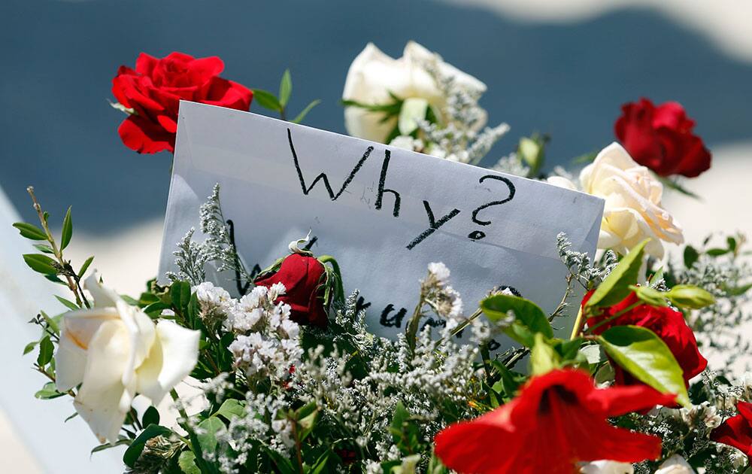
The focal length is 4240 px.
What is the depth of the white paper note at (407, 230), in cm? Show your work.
Opposite edges: (172, 157), (594, 255)
Real size ≈ 21.8 cm
Size in the image = √((594 − 172)² + (255 − 157)²) = 433 px
Distance = focal length × real size ÷ size in the image = 4240 × 21.8 ÷ 433 = 213.5 cm
